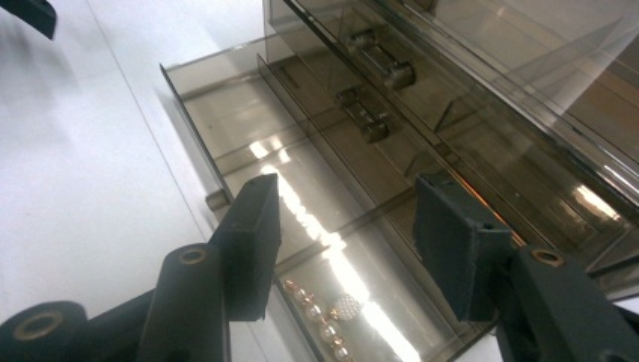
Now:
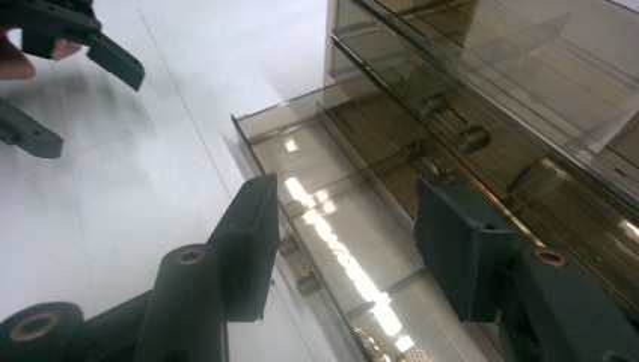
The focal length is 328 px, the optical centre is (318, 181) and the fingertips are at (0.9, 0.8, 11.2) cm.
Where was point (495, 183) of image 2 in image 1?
[424, 125]
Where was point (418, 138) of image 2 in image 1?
[352, 83]
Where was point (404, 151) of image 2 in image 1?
[338, 97]
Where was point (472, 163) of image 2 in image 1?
[403, 105]
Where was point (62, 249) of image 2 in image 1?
out of view
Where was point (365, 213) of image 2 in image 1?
[304, 168]
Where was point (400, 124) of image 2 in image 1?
[335, 71]
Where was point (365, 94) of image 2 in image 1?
[310, 49]
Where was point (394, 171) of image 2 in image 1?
[336, 126]
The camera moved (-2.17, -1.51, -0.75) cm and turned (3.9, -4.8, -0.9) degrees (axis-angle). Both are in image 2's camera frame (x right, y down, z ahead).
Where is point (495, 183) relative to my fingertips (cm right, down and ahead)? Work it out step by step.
In image 1: (424, 125)
Lens distortion: small
Without the rotation = (424, 125) rotated by (-3.9, 4.8, 0.9) degrees = (455, 148)
Parallax in x = 455 - 495 = -40 px
Pixels from centre = 455 - 318 = 137 px
Depth = (focal length × move right - pixels from centre × move ahead) / parallax = (328 × (-2.17) - 137 × (-0.75)) / (-40) = (-711.76 - (-102.75)) / (-40) = -609.01 / (-40) = 15.2 cm
Right of the camera = (x - centre x) × depth / focal length = (495 - 318) × 15.2 / 328 = 8.2 cm
Down from the camera = (y - centre y) × depth / focal length = (183 - 181) × 15.2 / 328 = 0.1 cm
Offset = (right, down, depth) - fingertips = (8.2, 0.1, 15.2) - (0.9, 0.8, 11.2) = (7.3, -0.7, 4.0) cm
Between the fingers? no
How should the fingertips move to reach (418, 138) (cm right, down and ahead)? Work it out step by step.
In image 1: (352, 83)
Lens distortion: small
Without the rotation = (352, 83) rotated by (-3.9, 4.8, 0.9) degrees = (381, 107)
Parallax in x = 381 - 418 = -37 px
Pixels from centre = 381 - 318 = 63 px
Depth = (focal length × move right - pixels from centre × move ahead) / parallax = (328 × (-2.17) - 63 × (-0.75)) / (-37) = (-711.76 - (-47.25)) / (-37) = -664.51 / (-37) = 18.0 cm
Right of the camera = (x - centre x) × depth / focal length = (418 - 318) × 18.0 / 328 = 5.5 cm
Down from the camera = (y - centre y) × depth / focal length = (138 - 181) × 18.0 / 328 = -2.4 cm
Offset = (right, down, depth) - fingertips = (5.5, -2.4, 18.0) - (0.9, 0.8, 11.2) = (4.6, -3.2, 6.8) cm
Between the fingers? no
